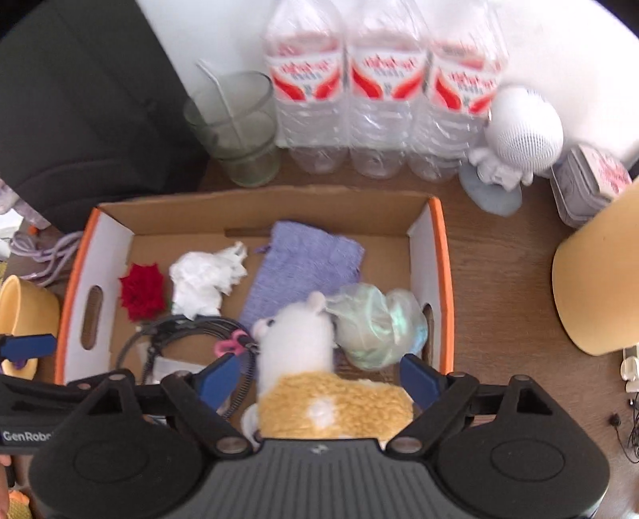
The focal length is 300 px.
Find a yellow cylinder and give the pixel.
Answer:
(599, 276)

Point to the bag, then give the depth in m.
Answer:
(378,325), 0.189 m

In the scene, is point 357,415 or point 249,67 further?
point 249,67

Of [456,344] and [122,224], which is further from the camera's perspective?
[122,224]

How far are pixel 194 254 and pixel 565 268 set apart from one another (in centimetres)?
36.0

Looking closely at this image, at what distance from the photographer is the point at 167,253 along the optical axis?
0.947 ft

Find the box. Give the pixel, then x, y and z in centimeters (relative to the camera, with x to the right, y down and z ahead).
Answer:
[441,256], at (8.3, -2.2, 19.1)

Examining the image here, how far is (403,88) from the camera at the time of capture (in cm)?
18.2

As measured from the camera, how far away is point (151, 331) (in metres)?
0.250

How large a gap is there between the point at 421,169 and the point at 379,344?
0.193 m

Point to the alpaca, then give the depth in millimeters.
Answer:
[320, 371], 187 millimeters

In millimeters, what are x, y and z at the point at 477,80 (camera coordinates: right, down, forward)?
(118, -156, 159)

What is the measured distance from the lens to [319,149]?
0.263 m

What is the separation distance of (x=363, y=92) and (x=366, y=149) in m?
0.069

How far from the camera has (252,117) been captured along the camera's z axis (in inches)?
8.48

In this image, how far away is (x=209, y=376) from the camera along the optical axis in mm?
98

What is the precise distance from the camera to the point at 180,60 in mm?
204

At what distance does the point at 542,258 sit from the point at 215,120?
0.369 meters

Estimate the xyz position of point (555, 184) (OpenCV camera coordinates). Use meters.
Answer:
(0.294, -0.129, 0.269)

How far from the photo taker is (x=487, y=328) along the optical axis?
242 millimetres
